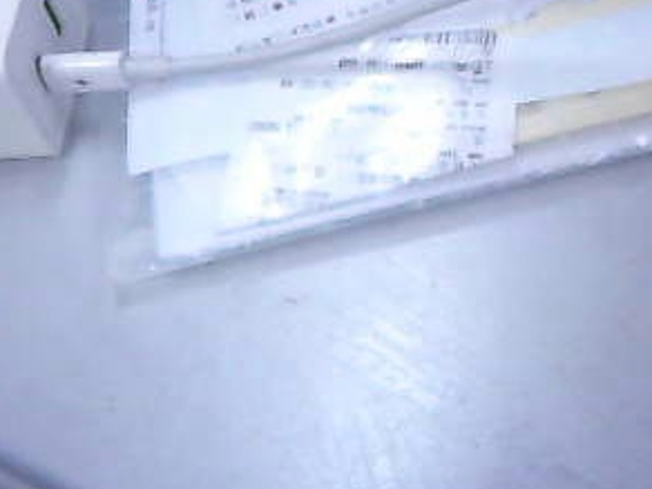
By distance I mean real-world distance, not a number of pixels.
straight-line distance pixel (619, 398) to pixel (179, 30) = 0.121 meters
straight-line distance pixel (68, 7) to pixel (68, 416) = 0.094 meters
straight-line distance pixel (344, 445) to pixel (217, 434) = 0.023 meters
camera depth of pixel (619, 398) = 0.174 meters
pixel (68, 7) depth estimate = 0.227 meters
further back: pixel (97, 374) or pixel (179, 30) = Pixel (179, 30)
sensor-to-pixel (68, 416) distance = 0.187 meters
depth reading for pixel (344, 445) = 0.177 meters
